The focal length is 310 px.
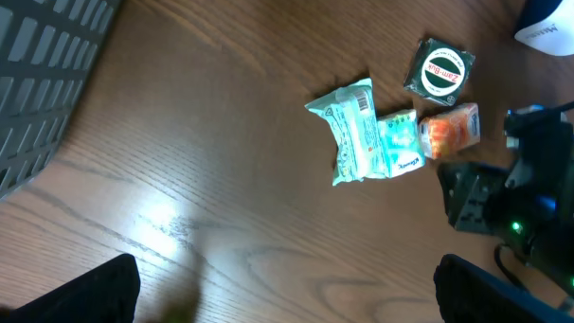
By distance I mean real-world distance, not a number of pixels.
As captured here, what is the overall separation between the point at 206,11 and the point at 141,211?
0.783 ft

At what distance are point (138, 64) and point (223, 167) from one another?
14.4 cm

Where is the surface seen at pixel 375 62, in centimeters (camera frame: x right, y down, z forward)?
(10.9, -12.1, 38.0)

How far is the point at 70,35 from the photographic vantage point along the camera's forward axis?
0.239m

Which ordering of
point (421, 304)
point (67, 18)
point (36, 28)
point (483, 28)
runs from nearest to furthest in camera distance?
point (36, 28) < point (67, 18) < point (483, 28) < point (421, 304)

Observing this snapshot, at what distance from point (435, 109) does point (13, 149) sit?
44.3cm

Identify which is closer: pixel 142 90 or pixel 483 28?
pixel 142 90

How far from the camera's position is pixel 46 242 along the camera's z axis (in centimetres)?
34.5

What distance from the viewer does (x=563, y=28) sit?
0.363 m

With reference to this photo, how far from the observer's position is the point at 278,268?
407 mm

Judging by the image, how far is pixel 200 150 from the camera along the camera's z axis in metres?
0.359

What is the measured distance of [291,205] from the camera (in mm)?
393

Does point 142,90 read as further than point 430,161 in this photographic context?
No

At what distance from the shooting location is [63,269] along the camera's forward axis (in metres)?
0.354

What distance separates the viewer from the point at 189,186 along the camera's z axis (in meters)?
0.364

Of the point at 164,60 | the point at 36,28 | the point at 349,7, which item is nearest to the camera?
the point at 36,28

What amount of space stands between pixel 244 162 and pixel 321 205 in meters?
0.115

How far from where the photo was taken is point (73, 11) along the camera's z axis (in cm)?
22.8

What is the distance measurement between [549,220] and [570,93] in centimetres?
31.9

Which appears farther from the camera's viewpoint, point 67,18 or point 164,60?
point 164,60

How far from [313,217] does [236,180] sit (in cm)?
11.2

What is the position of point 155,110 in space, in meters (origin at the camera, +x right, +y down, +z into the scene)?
(-0.147, -0.057, 0.342)

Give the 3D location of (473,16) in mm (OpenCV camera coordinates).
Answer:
(238, -186, 394)
